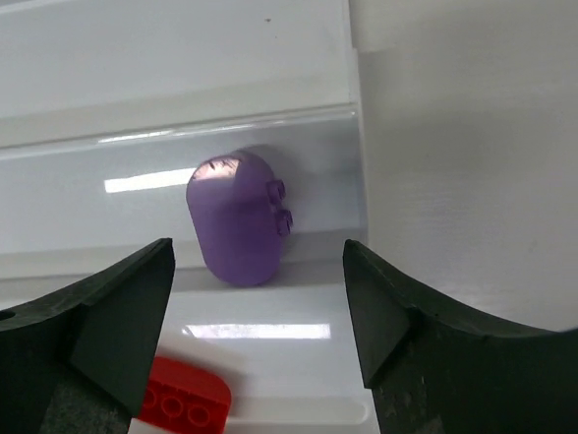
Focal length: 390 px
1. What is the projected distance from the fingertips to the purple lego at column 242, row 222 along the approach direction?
2.5 centimeters from the fingertips.
